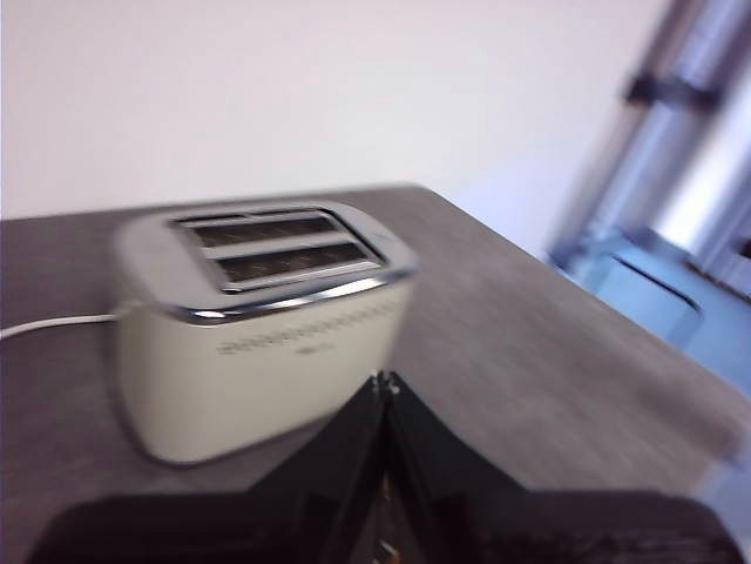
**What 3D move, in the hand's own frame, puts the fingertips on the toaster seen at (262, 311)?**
left 9.0 centimetres, down 8.6 centimetres and forward 24.5 centimetres

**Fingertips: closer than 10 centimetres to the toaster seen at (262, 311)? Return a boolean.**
false

